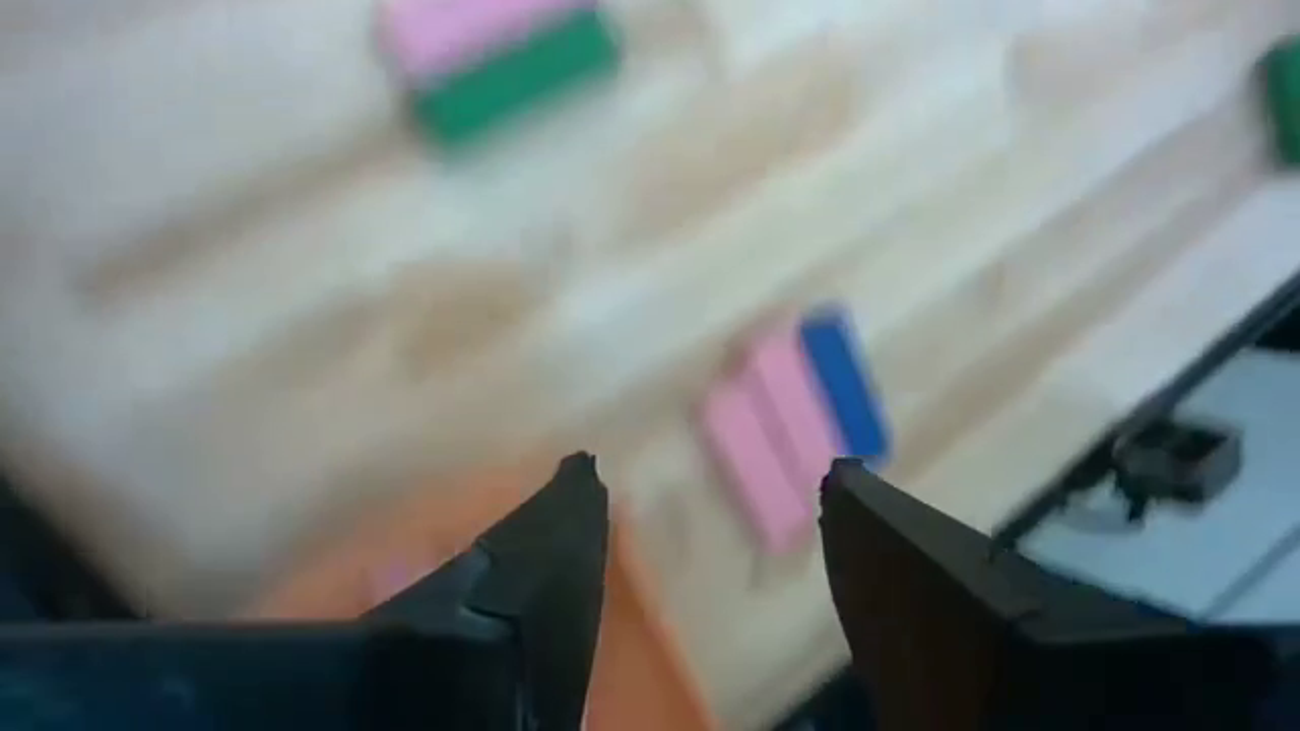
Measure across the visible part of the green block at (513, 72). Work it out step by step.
Real size ≈ 1.9 cm
Edge pixels: (503, 53), (530, 105)
Size in pixels = √((530 − 503)² + (105 − 53)²) = 59 px
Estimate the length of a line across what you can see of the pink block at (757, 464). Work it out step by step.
Real size ≈ 2.2 cm
Edge pixels: (731, 479), (776, 455)
Size in pixels = √((776 − 731)² + (479 − 455)²) = 51 px
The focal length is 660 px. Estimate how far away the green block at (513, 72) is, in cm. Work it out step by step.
Depth = focal length × real size / size in pixels = 660 × 1.9 / 59 = 21.3 cm
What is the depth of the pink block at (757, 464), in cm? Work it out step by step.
Depth = focal length × real size / size in pixels = 660 × 2.2 / 51 = 28.5 cm
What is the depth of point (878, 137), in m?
0.292
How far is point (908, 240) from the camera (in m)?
0.307
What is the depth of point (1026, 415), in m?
0.356
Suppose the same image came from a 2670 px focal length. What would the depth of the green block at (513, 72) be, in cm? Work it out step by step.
Depth = focal length × real size / size in pixels = 2670 × 1.9 / 59 = 86.0 cm
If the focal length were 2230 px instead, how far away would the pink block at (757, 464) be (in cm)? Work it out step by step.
Depth = focal length × real size / size in pixels = 2230 × 2.2 / 51 = 96.2 cm
